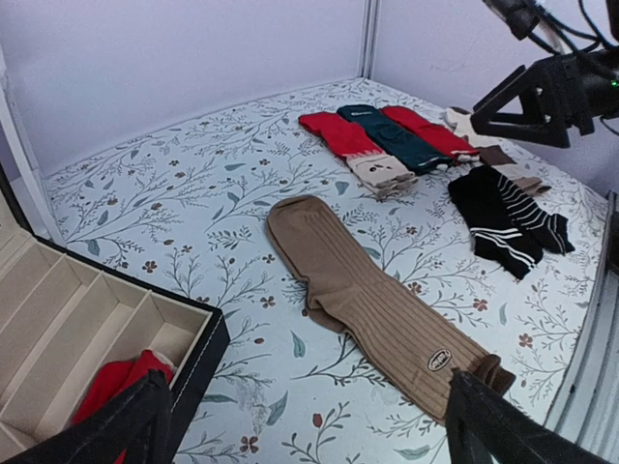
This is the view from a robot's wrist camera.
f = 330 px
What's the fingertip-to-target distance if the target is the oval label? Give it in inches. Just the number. 7.9
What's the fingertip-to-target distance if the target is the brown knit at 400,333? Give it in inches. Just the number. 7.8
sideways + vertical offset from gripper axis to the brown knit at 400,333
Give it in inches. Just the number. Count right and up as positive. [3.2, -4.4]
